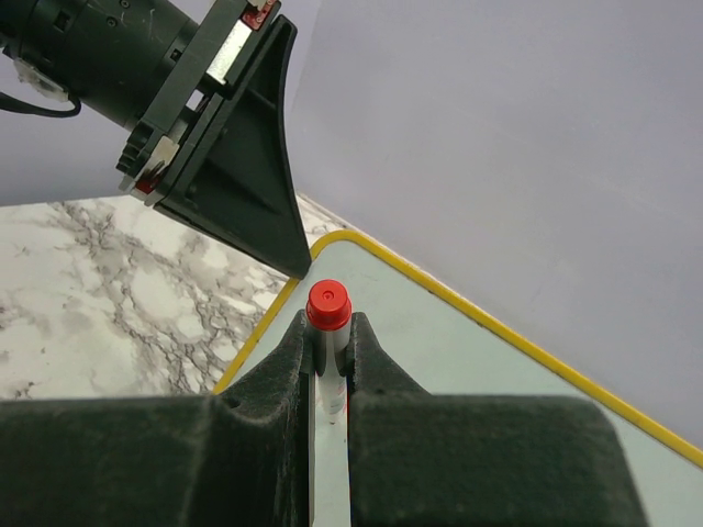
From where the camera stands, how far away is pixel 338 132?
73.5 cm

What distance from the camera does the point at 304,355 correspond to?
10.3 centimetres

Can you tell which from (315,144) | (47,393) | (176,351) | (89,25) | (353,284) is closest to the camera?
(89,25)

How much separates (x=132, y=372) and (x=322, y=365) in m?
0.290

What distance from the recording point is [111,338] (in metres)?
0.363

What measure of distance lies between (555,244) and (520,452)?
60.5 cm

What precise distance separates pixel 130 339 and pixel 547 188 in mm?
521

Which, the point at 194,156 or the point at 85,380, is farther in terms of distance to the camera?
the point at 85,380

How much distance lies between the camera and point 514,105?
1.873 feet

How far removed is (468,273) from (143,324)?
45.5 cm

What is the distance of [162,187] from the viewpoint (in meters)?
0.169

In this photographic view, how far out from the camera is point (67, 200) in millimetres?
550

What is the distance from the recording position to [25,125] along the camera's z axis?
473 mm

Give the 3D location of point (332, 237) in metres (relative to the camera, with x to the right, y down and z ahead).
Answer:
(-0.012, -0.016, 0.231)

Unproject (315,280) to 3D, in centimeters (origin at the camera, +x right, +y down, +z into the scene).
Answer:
(-2.1, 0.7, 23.0)

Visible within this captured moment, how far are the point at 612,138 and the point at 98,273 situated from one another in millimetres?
597

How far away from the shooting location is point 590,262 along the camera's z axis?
22.02 inches

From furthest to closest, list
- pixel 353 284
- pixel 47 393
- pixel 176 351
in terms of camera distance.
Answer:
pixel 176 351
pixel 47 393
pixel 353 284

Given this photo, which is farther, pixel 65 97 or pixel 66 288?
pixel 66 288

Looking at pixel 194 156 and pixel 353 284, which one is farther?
pixel 353 284

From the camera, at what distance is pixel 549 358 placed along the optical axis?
7.34 inches

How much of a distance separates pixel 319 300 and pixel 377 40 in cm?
66.7

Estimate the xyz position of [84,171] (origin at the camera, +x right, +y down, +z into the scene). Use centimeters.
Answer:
(-34.9, -12.2, 54.9)
